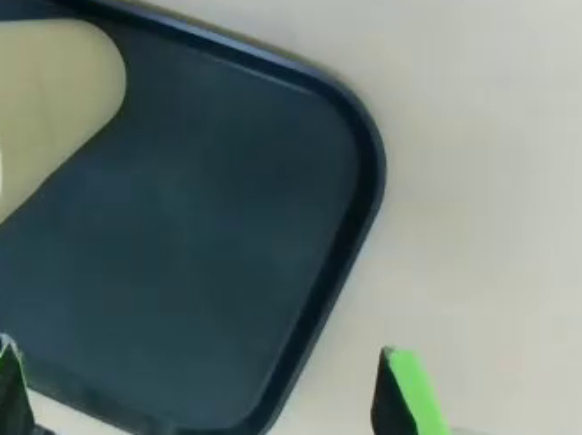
[request] how about the spot at (129, 124), is it farther than 64cm from the camera
[reply] No.
[request] how about the spot at (450, 80), is it farther than 80cm from the camera
[reply] No.
[request] how about the spot at (343, 258), is it farther than 57cm from the camera
[reply] No.
[request] how about the spot at (410, 310), is it farther than 27cm from the camera
[reply] Yes.
